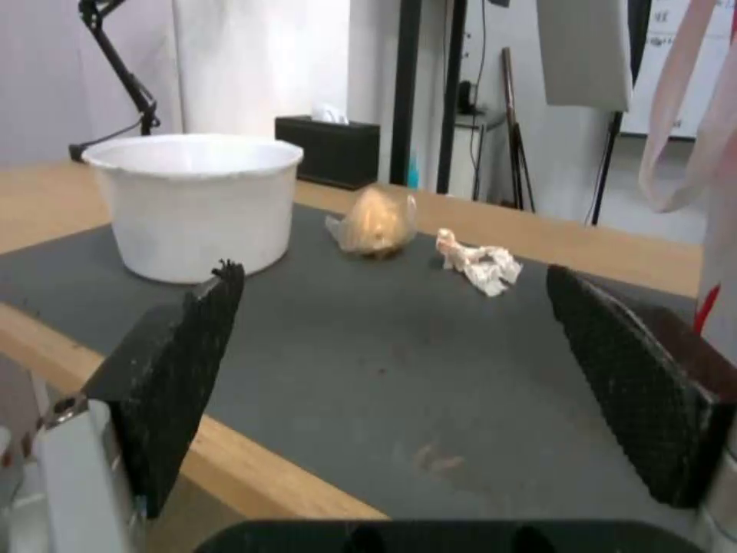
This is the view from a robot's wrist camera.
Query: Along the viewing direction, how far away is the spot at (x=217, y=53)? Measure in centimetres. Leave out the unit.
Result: 98.8
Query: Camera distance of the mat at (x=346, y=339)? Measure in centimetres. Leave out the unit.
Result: 33.3
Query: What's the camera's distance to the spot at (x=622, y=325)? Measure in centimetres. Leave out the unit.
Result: 9.1
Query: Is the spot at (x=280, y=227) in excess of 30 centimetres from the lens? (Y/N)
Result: Y
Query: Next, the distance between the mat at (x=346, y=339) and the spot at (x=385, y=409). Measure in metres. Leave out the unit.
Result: 0.080
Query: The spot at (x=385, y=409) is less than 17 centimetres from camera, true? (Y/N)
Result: N
